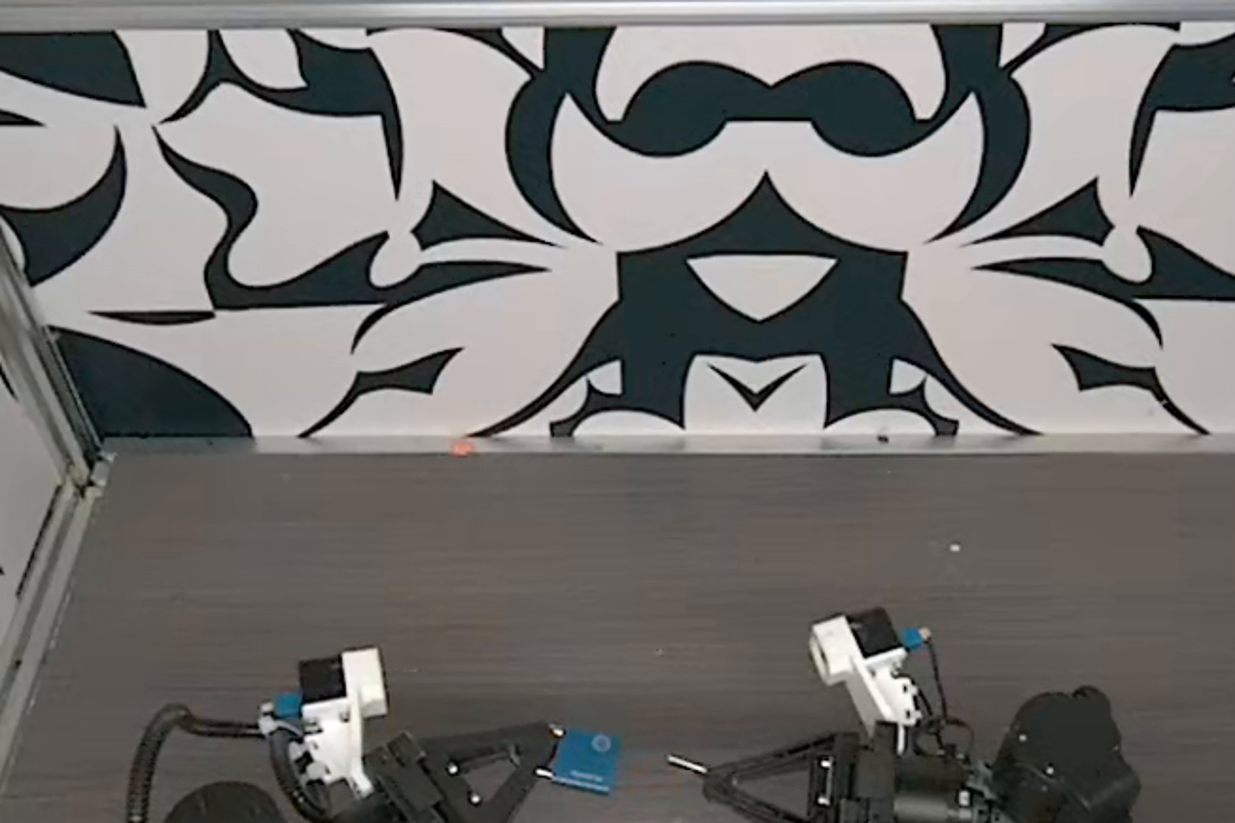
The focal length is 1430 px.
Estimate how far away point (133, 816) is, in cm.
63.8
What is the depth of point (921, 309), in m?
1.178
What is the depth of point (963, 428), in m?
1.288
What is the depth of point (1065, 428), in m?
1.284
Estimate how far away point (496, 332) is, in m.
1.189
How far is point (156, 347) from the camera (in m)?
1.215
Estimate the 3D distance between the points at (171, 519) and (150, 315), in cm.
17.4
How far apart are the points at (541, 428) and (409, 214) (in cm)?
23.9
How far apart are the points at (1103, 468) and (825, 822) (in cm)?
60.0
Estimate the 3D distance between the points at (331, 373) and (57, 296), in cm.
22.1
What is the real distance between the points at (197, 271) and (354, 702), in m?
0.523
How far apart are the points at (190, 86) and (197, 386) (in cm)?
28.4
